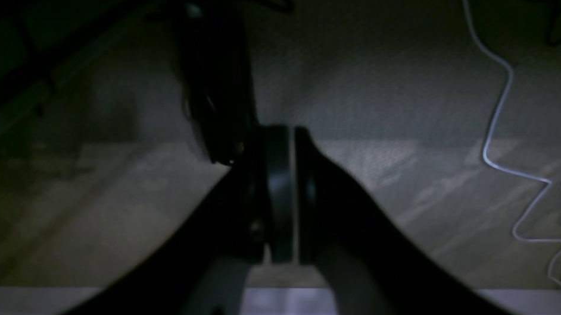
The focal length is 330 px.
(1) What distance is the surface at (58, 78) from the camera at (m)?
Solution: Roughly 0.18m
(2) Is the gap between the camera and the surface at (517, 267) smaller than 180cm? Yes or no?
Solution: Yes
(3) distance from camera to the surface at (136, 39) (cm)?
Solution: Roughly 62cm
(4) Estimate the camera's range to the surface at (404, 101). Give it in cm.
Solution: Roughly 65cm
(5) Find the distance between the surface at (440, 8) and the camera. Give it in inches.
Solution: Roughly 22in
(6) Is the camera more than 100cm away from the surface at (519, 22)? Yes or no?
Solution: No
